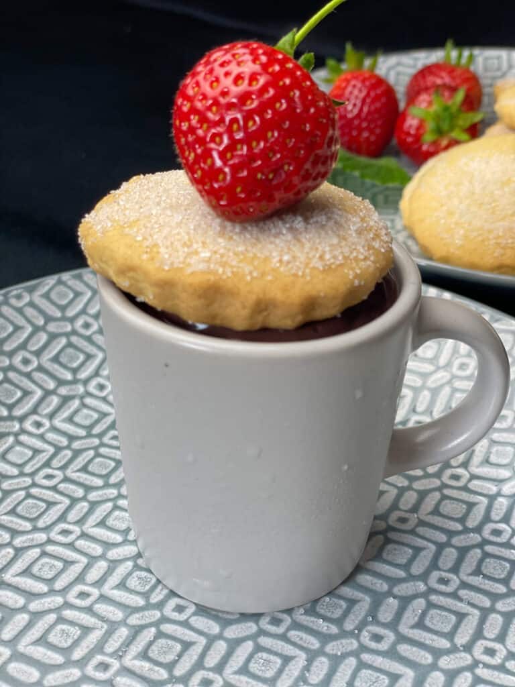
What distance separates the grey ceramic mug from the camera?
(A) 0.26 m
(B) 0.14 m
A
What distance separates the chocolate pudding from the camera?
(A) 0.25 m
(B) 0.12 m
(C) 0.54 m
A
What distance separates the shortbread biscuit at pixel (235, 255) from the camera?
(A) 0.25 m
(B) 0.54 m
A
What distance separates pixel (253, 142) from the camera?
(A) 0.13 m
(B) 0.24 m
B
What distance separates pixel (251, 297) from the camera?
(A) 0.49 m
(B) 2.06 m
(C) 0.24 m
(D) 1.01 m
C
What distance separates pixel (385, 561) from the camera?
(A) 1.40 m
(B) 0.64 m
(C) 0.30 m
(D) 3.03 m
C
